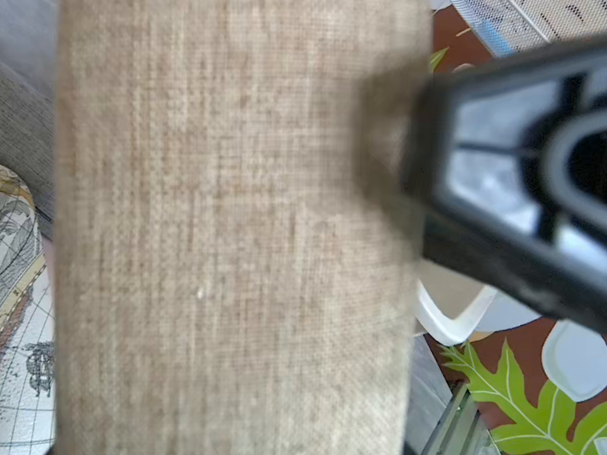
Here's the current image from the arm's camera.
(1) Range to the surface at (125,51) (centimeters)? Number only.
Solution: 5.2
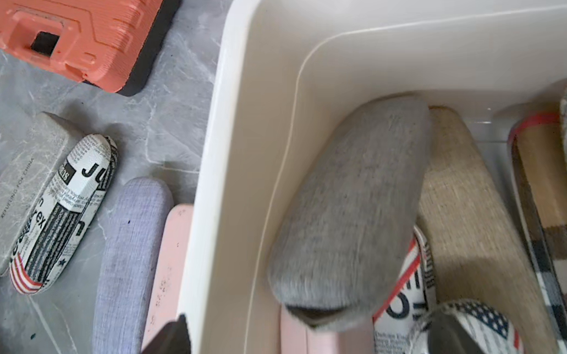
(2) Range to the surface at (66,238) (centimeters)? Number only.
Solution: 38.0
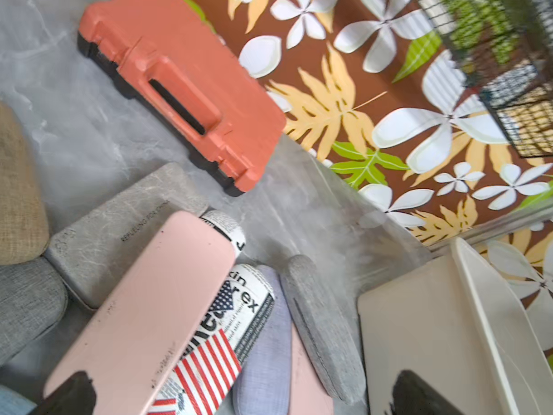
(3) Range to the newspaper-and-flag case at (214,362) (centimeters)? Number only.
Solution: 25.5
